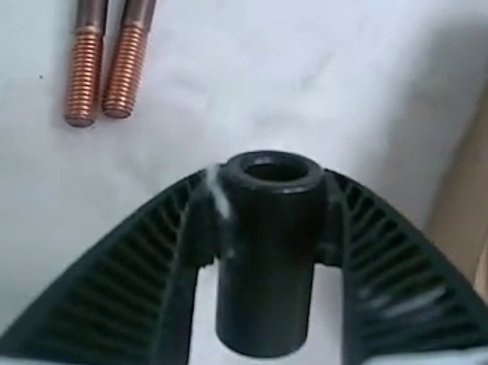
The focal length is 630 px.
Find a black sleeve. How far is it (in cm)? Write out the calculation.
Position in the image: (271, 269)
Edges: (271, 152), (271, 358)
Size in pixels = 358 − 152 = 206 px
Actual size ≈ 4.2 cm
Distance = focal length × actual size / size in pixels = 630 × 4.2 / 206 = 12.8 cm
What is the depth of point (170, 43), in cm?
21.5
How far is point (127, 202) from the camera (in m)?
0.189
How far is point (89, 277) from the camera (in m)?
0.097
